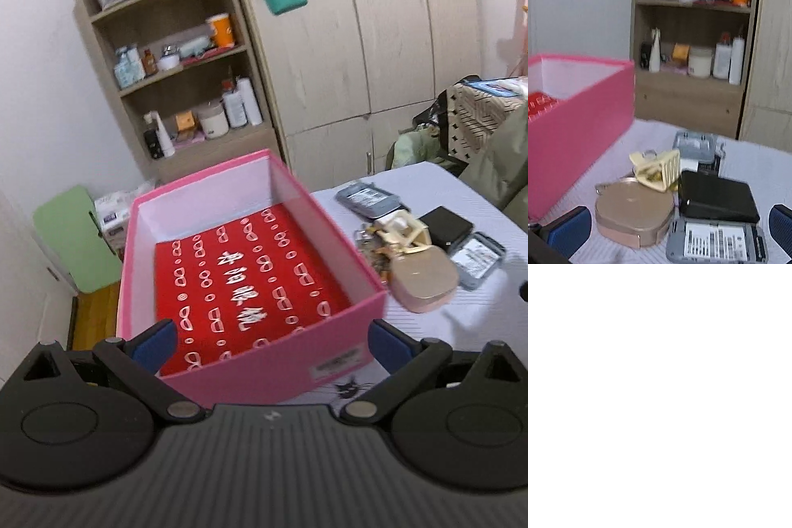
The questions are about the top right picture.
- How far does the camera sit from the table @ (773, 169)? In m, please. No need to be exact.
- 0.42 m
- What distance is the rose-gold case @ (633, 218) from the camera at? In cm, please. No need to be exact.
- 27 cm
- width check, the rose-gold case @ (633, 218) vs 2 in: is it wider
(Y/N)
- Y
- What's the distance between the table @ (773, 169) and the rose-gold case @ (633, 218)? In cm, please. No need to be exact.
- 24 cm
